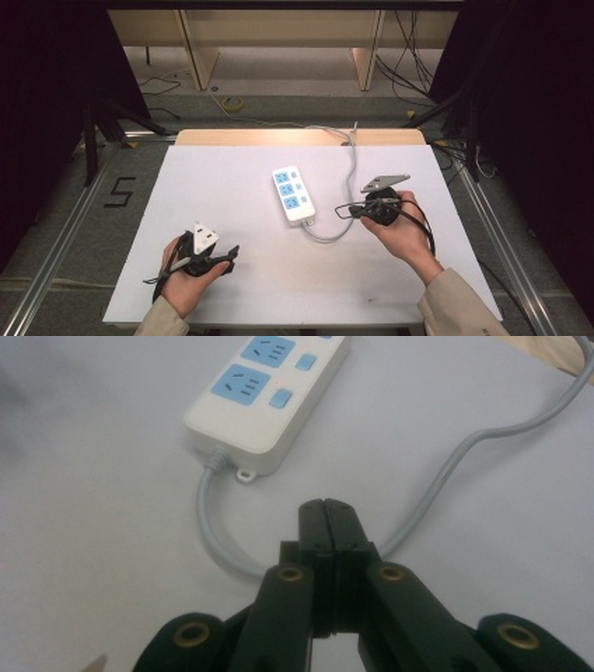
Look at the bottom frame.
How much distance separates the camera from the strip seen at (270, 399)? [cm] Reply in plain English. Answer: 21.6cm.
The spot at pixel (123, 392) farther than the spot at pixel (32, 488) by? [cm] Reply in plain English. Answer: I'd say 4.0cm.
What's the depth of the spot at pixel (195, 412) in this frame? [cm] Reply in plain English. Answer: That's 20.9cm.
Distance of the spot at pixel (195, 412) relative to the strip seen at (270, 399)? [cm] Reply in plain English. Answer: Roughly 5.3cm in a straight line.
